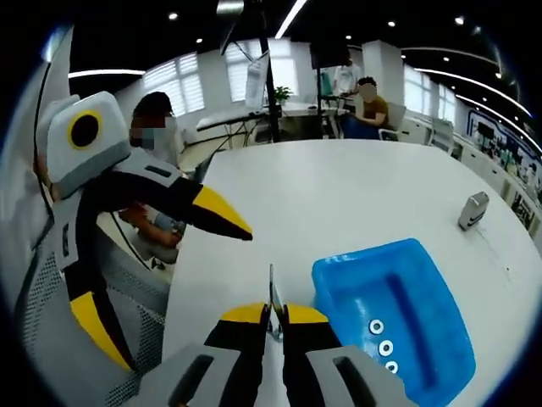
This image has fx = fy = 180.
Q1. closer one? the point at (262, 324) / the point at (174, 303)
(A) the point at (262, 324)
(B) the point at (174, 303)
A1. A

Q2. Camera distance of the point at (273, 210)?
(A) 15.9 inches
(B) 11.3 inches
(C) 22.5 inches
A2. B

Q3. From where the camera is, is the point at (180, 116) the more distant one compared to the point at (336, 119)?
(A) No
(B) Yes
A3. B

